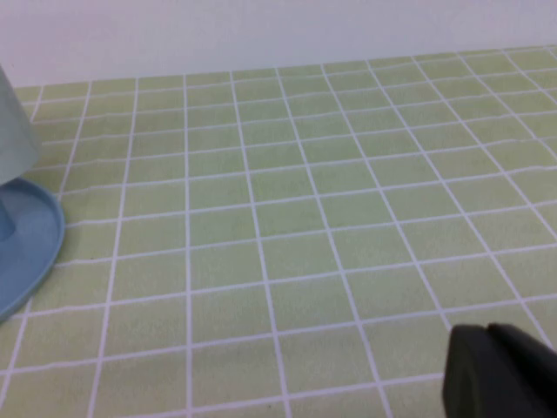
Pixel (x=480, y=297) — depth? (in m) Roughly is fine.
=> 0.33 m
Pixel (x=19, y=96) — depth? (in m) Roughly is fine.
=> 0.55 m
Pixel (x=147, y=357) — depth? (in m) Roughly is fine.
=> 0.30 m
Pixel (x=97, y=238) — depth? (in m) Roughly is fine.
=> 0.37 m
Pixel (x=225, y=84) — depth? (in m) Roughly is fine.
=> 0.56 m
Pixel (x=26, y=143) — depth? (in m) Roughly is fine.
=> 0.33 m
